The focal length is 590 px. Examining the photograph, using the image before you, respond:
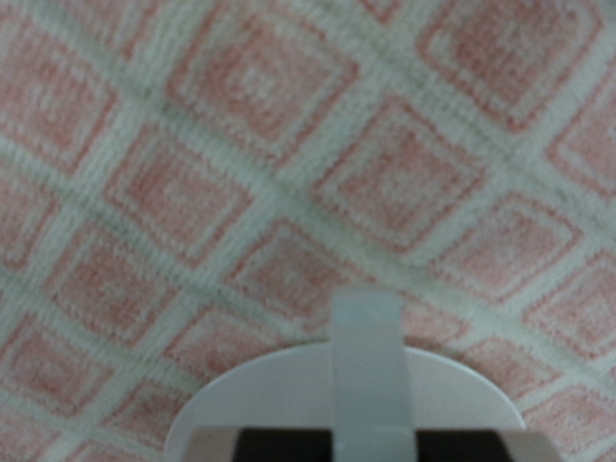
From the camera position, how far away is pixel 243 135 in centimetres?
7.7

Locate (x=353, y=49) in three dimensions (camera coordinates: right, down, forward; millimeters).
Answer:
(4, -22, 72)

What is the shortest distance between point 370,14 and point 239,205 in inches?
1.23

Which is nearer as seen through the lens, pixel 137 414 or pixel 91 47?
pixel 91 47

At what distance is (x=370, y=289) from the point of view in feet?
0.301

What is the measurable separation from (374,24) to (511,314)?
54 millimetres

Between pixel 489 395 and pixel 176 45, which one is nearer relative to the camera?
pixel 176 45

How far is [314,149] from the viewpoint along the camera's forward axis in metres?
0.077

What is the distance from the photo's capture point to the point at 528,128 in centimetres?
7.9

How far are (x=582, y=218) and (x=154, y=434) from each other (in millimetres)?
86

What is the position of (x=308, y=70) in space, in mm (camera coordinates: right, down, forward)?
(-1, -20, 73)

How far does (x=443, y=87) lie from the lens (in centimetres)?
7.5

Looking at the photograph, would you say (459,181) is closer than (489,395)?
Yes

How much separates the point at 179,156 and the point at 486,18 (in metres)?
0.043

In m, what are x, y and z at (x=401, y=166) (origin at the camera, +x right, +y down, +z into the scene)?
(0.011, -0.009, 0.079)

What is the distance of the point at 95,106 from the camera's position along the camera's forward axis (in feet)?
0.259

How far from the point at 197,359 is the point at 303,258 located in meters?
0.030

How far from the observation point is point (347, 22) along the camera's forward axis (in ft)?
0.233

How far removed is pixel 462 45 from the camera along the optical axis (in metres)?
0.073

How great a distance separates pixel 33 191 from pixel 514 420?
92mm

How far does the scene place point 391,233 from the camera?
0.279 feet
